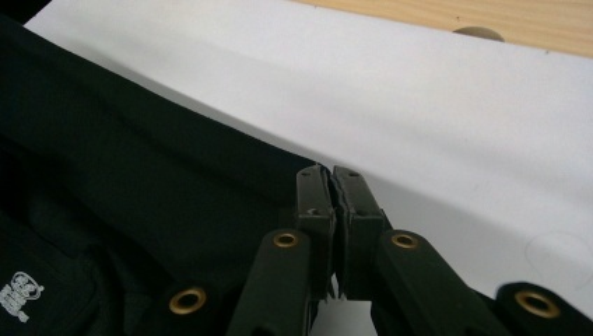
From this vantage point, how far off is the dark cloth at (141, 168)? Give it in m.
0.248 metres
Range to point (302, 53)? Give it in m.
0.276 metres
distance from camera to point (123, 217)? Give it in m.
0.235 metres
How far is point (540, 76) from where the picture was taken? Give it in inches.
8.3 inches
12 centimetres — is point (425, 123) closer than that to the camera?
No
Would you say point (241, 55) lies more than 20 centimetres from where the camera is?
Yes
